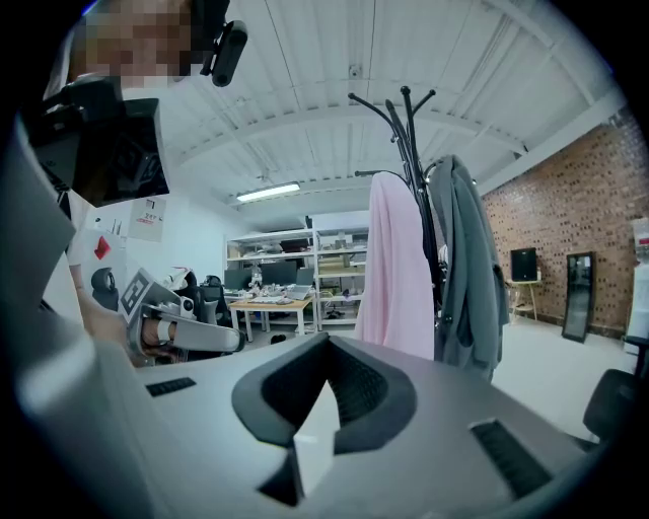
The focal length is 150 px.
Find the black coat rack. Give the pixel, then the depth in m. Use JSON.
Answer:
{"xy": [401, 141], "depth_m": 0.362}

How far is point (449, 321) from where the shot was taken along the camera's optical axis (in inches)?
10.15

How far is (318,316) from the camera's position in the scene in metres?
2.436

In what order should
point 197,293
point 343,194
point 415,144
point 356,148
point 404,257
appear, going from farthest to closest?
point 343,194 > point 356,148 > point 197,293 > point 415,144 > point 404,257

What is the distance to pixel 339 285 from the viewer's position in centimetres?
280.8

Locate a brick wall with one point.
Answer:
(568,223)

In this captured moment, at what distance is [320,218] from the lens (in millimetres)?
3900

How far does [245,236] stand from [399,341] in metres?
3.255

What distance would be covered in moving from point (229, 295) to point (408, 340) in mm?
2625

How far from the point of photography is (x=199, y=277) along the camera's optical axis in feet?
6.888

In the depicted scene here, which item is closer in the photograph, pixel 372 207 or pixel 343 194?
pixel 372 207

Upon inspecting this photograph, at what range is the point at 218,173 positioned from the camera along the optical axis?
2.175 meters

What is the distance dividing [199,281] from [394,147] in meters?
3.770

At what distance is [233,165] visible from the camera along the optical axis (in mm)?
2063

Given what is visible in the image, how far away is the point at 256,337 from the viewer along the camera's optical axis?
89.29 inches

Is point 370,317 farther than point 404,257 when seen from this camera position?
Yes

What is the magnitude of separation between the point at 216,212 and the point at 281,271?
76.30 inches

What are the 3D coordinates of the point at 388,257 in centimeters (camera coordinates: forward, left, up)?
(29.1, -12.3, -0.1)

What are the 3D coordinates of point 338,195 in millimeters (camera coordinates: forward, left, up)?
(3227, -247, 1380)

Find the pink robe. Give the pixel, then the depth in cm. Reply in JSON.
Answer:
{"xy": [397, 265], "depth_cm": 27.1}
